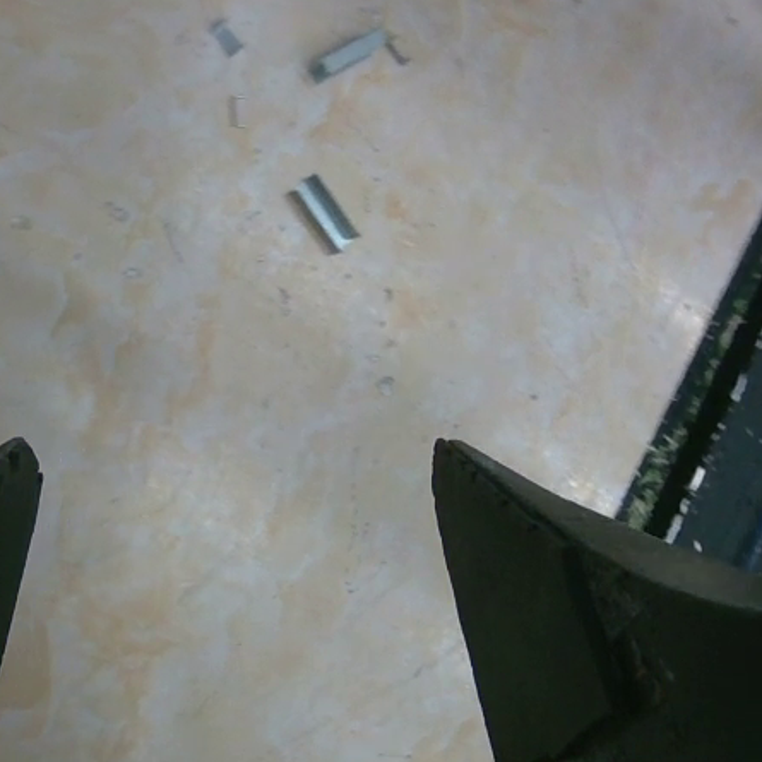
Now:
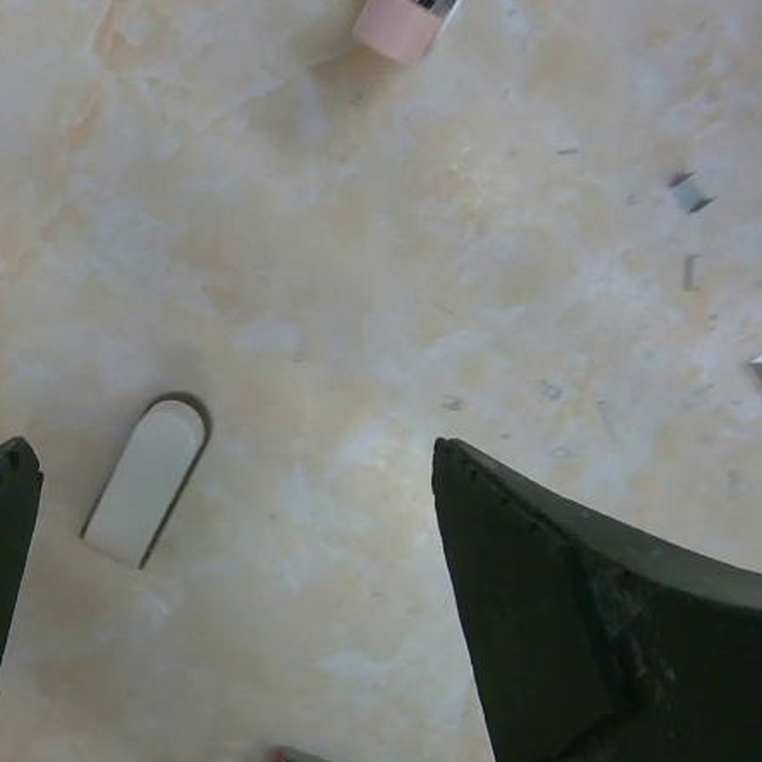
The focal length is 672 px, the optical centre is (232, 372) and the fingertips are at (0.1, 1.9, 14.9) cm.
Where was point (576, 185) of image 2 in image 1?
[128, 20]
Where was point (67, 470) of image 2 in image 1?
out of view
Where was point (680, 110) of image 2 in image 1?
out of view
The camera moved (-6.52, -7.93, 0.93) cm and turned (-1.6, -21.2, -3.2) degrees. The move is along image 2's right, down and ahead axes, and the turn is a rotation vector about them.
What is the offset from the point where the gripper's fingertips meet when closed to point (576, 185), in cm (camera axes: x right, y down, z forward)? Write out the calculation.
Match in image 1: (128, 20)
Lens distortion: small
Without the rotation = (128, 20) rotated by (1.6, 21.2, 3.2) degrees = (401, -9)
Shift in y = -9 - 185 = -194 px
Pixels from centre = -9 - 372 = -381 px
Depth = (focal length · move down - pixels from centre · move ahead) / shift = (672 · (-7.93) - (-381) · 0.93) / (-194) = (-5328.96 - (-354.33)) / (-194) = -4974.63 / (-194) = 25.6 cm
Right of the camera ≈ 13.2 cm
Down from the camera ≈ -7.2 cm
Offset = (right, down, depth) - fingertips = (13.2, -7.2, 25.6) - (0.1, 1.9, 14.9) = (13.1, -9.1, 10.7) cm
Is that point where the fingertips would close? no
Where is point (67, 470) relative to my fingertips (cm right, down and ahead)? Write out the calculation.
Match in image 1: out of view, so can't triangulate
Depth by eye ≈ 26.5 cm
Right of the camera = (x - centre x) · depth / focal length = (67 - 232) · 26.5 / 672 = -6.5 cm
Down from the camera = (y - centre y) · depth / focal length = (470 - 372) · 26.5 / 672 = 3.9 cm
Offset = (right, down, depth) - fingertips = (-6.5, 3.9, 26.5) - (0.1, 1.9, 14.9) = (-6.6, 2.0, 11.6) cm
Is that point where the fingertips would close? no
